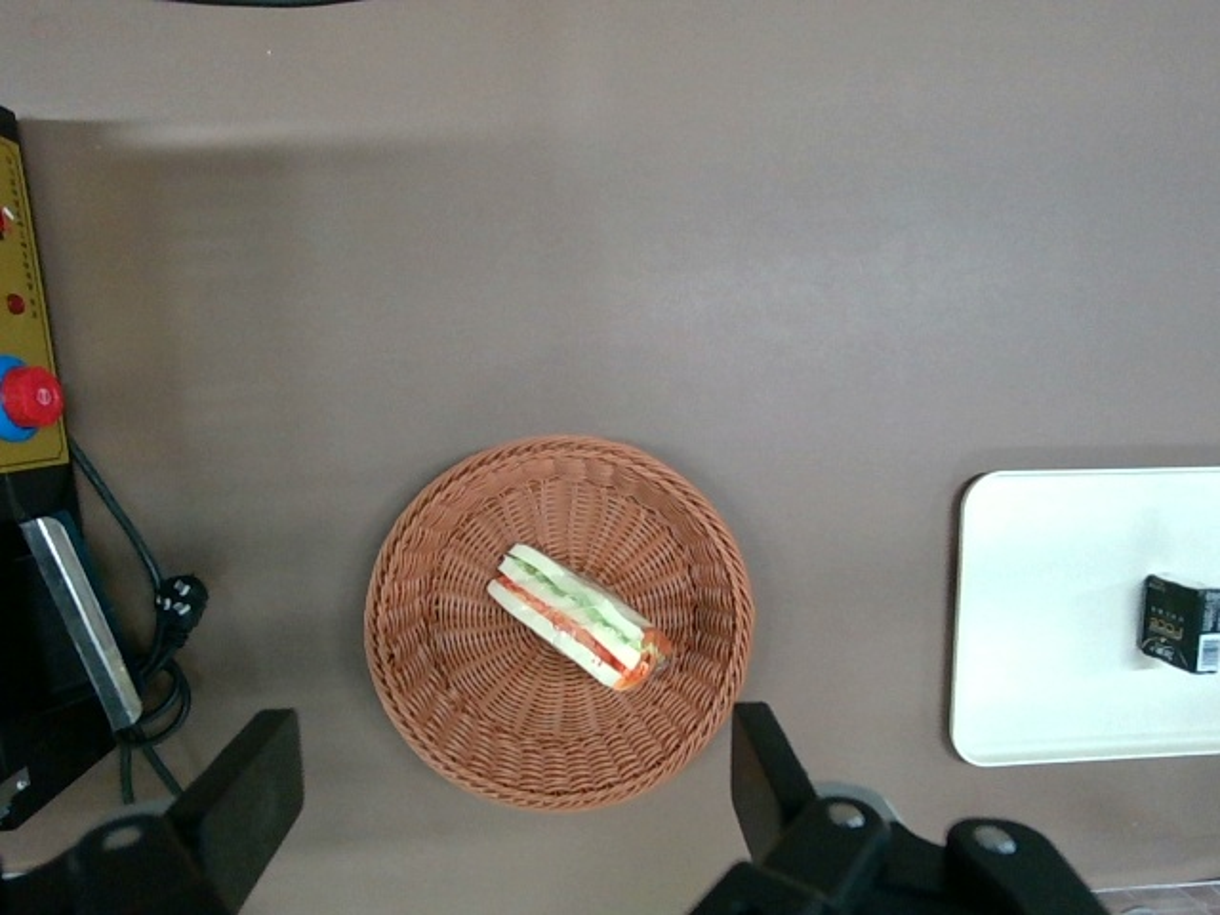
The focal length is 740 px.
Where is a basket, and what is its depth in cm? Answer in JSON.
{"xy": [559, 734], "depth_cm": 60.9}
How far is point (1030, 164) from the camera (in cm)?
60.8
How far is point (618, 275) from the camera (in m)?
0.589
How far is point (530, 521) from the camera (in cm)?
59.2
